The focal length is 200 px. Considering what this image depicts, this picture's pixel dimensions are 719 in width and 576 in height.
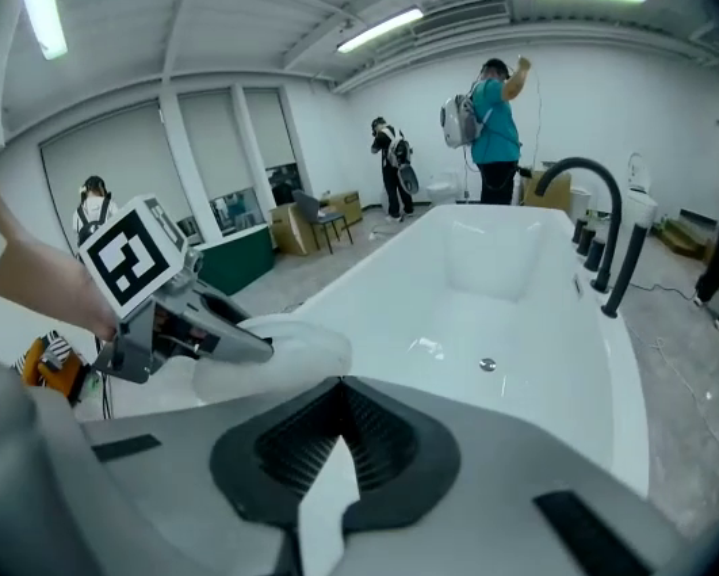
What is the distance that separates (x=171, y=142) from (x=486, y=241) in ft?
10.121

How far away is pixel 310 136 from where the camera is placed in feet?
8.848

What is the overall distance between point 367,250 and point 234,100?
267.3cm

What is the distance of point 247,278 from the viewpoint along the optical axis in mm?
2081

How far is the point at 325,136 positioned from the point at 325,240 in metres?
1.956

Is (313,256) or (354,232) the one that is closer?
(313,256)

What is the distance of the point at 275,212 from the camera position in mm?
2288

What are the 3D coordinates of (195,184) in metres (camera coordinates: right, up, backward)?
(-1.863, 1.164, -1.760)

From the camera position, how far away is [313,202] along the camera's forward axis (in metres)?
1.927

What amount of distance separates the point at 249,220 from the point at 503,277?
295.6cm

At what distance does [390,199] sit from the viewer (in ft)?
9.422

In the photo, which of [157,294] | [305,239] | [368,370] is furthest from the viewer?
[305,239]

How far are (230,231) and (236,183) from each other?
2.119ft

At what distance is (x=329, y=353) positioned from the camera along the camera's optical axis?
228mm

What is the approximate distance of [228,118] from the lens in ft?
6.102

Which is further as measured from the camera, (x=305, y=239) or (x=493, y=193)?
(x=305, y=239)

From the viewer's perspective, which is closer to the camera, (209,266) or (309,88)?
(209,266)

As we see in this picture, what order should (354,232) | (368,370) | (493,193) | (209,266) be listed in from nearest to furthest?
(368,370) → (493,193) → (209,266) → (354,232)

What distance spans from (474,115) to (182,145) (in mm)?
2876

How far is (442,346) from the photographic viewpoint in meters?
0.844

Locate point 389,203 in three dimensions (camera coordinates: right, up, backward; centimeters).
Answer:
(46.0, 125.6, -292.0)

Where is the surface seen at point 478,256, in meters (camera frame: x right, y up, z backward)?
(0.663, 0.166, -1.050)

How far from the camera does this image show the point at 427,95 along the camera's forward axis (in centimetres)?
235.2
